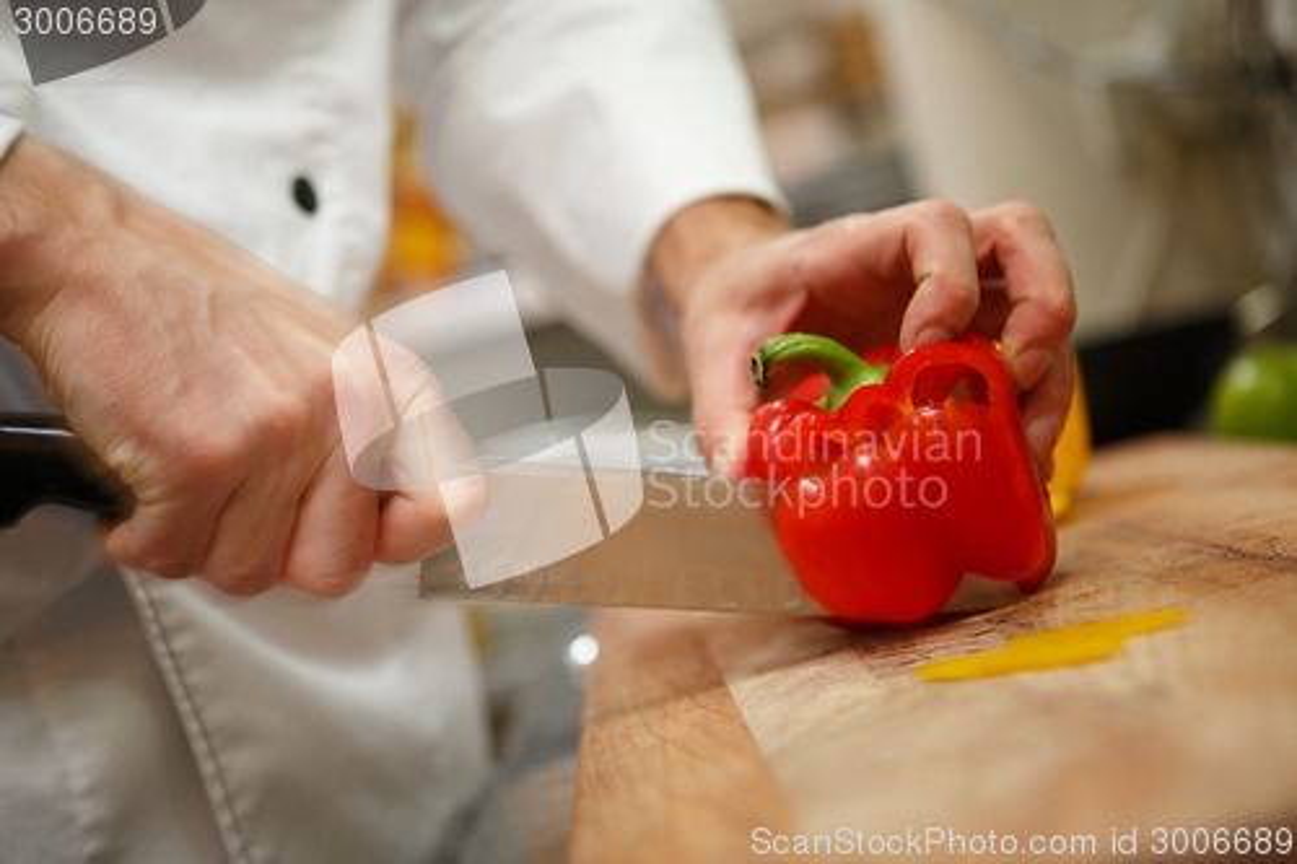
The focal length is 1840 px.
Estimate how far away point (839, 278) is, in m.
0.543
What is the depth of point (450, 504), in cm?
46.7
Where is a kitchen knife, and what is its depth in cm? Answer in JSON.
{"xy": [675, 561], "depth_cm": 49.9}
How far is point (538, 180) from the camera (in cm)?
70.6
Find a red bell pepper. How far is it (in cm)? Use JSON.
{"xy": [898, 476], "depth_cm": 48.8}
